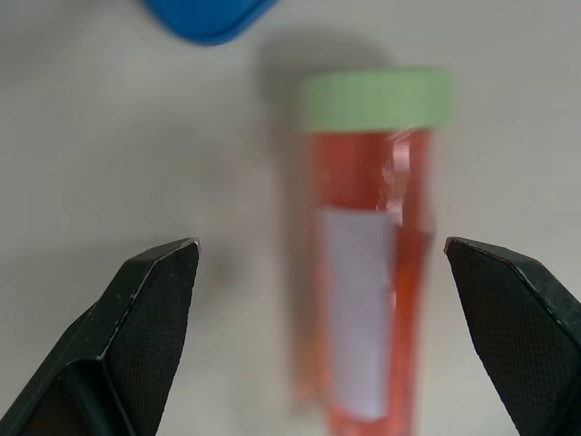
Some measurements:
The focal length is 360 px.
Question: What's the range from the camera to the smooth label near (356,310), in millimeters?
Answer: ~93 mm

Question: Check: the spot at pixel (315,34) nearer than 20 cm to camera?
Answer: yes

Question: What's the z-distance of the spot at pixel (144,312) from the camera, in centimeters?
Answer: ~6.7 cm

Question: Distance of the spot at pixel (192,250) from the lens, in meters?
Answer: ~0.096 m

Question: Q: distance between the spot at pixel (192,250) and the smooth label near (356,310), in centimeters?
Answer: ~4.6 cm

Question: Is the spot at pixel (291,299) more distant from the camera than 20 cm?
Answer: no

